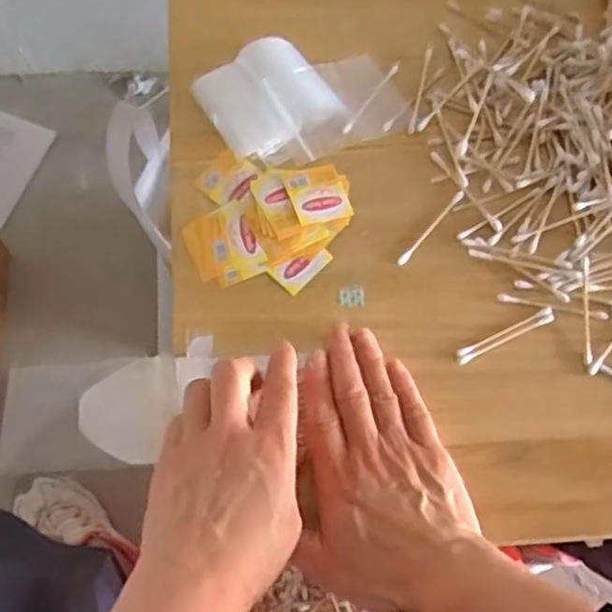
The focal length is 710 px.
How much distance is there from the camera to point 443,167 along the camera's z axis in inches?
20.23

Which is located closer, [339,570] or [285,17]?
[339,570]

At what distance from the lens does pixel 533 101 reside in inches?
20.50

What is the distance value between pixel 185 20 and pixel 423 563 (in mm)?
420

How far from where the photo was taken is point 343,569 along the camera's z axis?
384mm

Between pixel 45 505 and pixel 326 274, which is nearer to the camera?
pixel 326 274

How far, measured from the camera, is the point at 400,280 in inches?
19.01

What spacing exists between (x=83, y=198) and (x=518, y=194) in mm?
780

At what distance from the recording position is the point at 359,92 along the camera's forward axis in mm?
527

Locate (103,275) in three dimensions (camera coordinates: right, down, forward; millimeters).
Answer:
(-293, -44, 1023)

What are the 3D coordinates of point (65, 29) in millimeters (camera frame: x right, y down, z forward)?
(-381, -438, 1130)

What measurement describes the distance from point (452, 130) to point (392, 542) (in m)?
0.30

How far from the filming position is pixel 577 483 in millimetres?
449

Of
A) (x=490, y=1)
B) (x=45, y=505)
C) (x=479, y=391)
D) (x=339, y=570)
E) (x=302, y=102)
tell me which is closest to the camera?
(x=339, y=570)

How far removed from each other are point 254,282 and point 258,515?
17.3 centimetres

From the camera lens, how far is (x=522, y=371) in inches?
18.59

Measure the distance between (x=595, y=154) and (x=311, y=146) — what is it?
200mm

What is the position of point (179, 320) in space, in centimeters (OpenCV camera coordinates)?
(-8.2, 0.9, 45.9)

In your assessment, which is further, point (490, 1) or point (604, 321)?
point (490, 1)

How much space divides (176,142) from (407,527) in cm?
30.5

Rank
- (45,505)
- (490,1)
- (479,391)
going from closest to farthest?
(479,391), (490,1), (45,505)

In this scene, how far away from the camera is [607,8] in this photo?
578 mm

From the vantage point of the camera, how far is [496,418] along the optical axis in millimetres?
457
